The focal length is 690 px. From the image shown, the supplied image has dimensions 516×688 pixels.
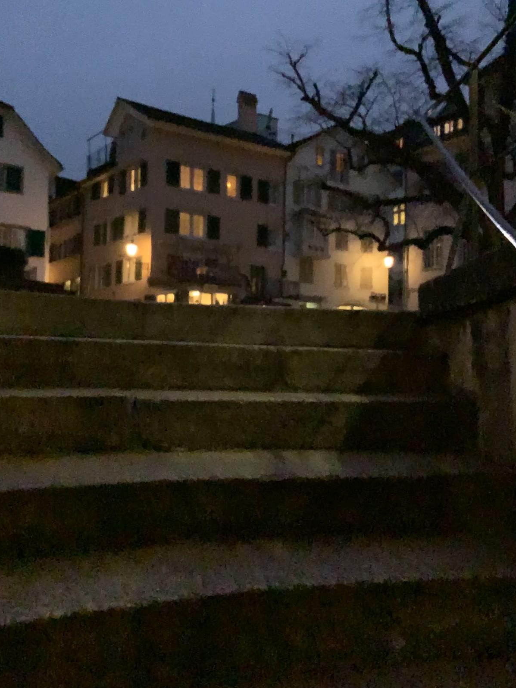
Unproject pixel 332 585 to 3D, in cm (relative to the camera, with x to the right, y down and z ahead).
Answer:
(16, 52, 153)

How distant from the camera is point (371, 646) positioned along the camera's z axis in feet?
4.95

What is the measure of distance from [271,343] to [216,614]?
139 cm

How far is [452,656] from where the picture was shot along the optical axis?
1.52 metres

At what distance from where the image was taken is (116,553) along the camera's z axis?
166 cm

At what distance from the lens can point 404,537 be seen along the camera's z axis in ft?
6.08

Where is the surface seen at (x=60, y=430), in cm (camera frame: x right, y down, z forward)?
(-53, 23, 188)

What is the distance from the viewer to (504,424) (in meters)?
2.05

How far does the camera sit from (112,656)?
1344mm

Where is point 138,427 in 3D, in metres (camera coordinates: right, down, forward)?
(-0.34, 0.24, 2.00)

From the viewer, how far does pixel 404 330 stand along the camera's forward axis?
2.86 m

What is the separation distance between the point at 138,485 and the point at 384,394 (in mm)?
1059

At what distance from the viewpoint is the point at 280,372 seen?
249 cm

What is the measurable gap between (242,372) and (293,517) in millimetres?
729

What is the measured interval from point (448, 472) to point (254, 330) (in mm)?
1035

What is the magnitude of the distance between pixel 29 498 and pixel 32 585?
0.68ft

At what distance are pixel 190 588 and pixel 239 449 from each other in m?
0.63

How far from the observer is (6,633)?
123cm
